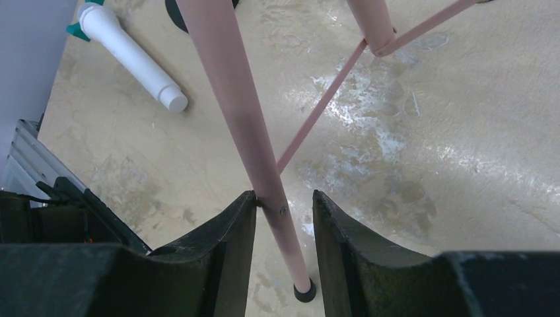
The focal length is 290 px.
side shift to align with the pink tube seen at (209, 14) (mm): left by 22
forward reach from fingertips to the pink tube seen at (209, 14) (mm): 13
